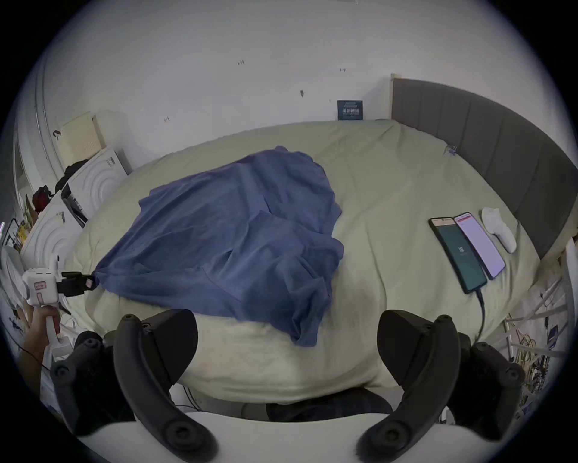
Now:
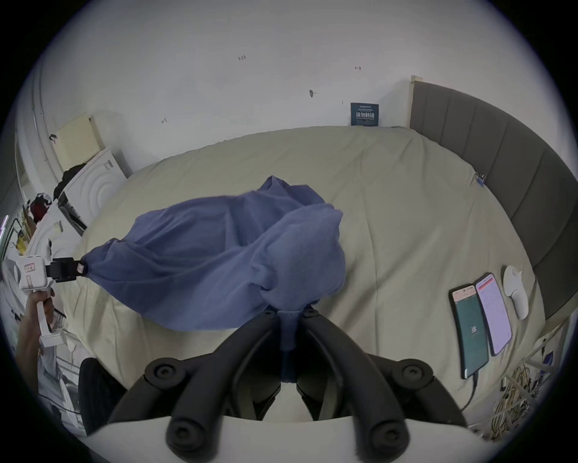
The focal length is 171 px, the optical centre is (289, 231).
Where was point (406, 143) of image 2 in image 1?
[386, 129]
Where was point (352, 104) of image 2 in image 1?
[339, 101]
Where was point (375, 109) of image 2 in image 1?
[359, 105]
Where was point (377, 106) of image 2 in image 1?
[361, 102]
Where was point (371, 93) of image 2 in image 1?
[355, 91]
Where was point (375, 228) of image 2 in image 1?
[357, 179]
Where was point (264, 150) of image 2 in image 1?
[262, 139]
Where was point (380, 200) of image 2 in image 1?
[361, 163]
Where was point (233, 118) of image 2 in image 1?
[231, 116]
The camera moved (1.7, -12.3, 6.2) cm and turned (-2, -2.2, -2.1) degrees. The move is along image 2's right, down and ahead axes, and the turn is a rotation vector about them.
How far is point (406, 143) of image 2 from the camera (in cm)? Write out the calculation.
Match in image 1: (386, 129)
Lens distortion: too large to triangulate
Estimated depth ≈ 52.0 cm
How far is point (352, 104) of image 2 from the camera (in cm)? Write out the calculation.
Match in image 1: (339, 101)
Lens distortion: too large to triangulate
Estimated depth ≈ 75.6 cm
